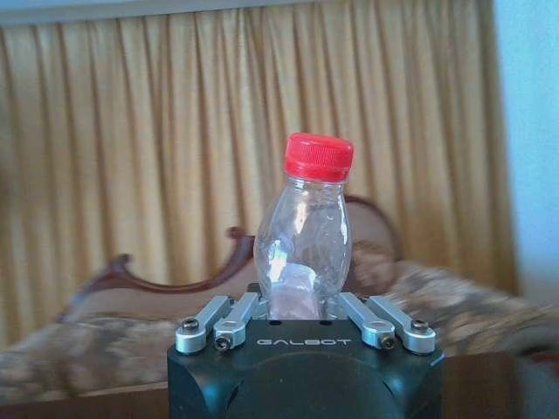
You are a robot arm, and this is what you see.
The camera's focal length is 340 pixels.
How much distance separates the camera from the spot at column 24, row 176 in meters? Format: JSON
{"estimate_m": 2.16}
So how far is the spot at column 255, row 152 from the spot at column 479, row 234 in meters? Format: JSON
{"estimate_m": 1.61}
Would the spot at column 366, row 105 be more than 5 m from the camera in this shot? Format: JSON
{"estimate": false}
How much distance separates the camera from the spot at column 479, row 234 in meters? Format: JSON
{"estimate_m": 2.31}
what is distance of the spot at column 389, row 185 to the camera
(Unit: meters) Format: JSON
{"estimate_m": 2.26}
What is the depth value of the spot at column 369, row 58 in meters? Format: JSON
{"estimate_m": 2.27}
